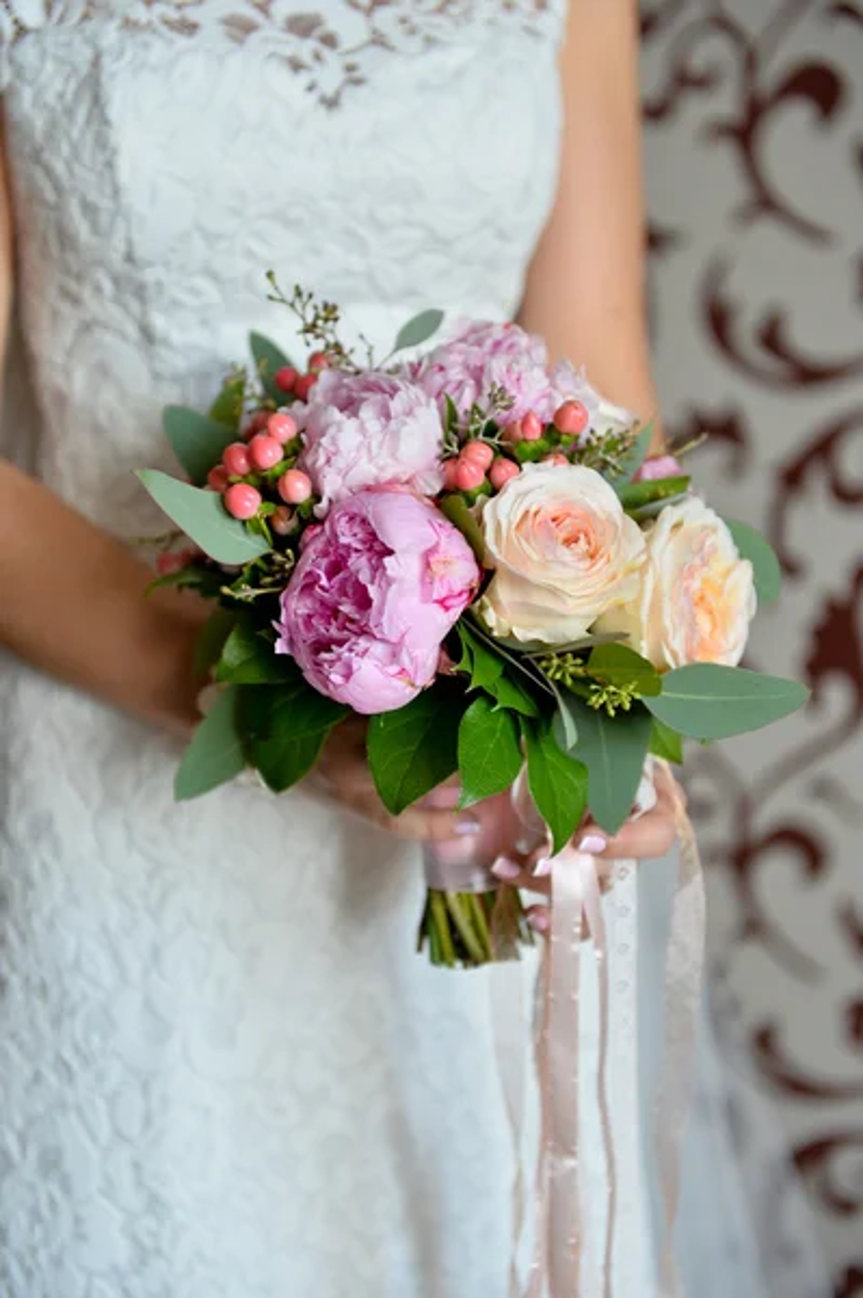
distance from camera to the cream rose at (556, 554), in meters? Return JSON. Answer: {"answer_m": 0.792}
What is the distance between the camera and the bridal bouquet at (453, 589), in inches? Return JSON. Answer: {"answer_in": 31.2}
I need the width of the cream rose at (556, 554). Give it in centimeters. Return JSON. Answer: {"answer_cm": 7.2}
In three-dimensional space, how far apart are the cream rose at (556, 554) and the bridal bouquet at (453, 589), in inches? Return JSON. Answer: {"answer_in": 1.7}
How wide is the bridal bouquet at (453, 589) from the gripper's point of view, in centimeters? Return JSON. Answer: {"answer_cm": 27.2}
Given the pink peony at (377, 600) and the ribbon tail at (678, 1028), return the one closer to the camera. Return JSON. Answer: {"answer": "pink peony"}
